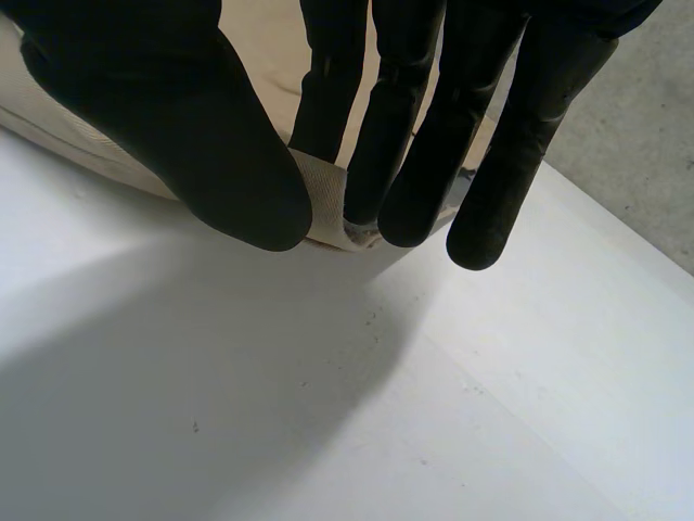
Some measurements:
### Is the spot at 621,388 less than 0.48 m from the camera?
Yes

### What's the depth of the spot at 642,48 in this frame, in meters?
~0.534 m

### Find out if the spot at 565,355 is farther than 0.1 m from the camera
Yes

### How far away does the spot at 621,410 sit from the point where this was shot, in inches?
~8.9 in

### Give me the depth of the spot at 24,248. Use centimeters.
~12.0 cm

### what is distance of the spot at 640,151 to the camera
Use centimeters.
~57.1 cm

